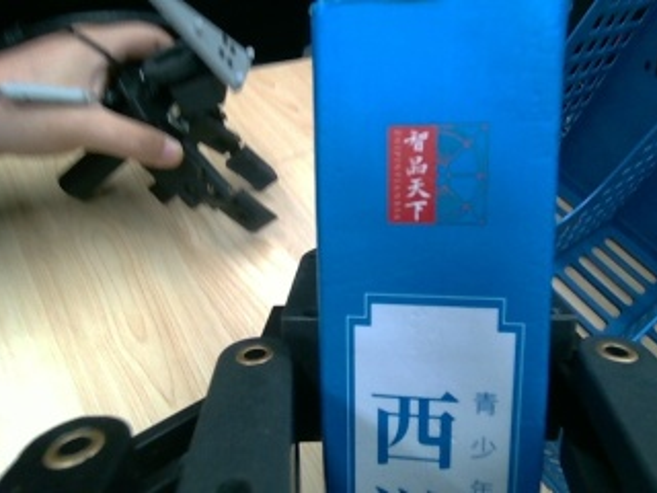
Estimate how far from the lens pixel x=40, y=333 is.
about 11.6 inches
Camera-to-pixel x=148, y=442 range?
about 2.6 inches
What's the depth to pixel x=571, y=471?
about 2.6 inches
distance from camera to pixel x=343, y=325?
about 2.7 inches
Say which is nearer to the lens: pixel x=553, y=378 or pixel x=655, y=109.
pixel x=553, y=378
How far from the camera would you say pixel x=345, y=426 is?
about 2.8 inches
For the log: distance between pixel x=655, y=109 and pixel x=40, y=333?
about 18.9 inches
